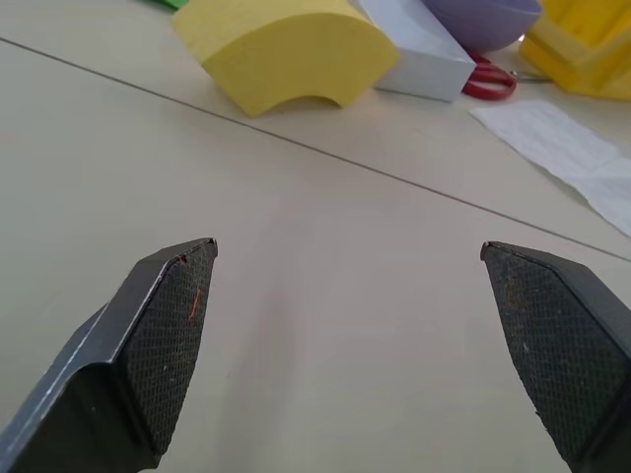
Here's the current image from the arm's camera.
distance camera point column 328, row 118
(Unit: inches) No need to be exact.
10 inches

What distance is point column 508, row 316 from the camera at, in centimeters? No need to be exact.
9 centimeters

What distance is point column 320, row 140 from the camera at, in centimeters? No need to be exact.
24 centimeters

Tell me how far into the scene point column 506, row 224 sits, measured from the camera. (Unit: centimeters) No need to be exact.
23 centimeters

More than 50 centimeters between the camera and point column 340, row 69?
no

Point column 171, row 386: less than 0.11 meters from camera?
yes

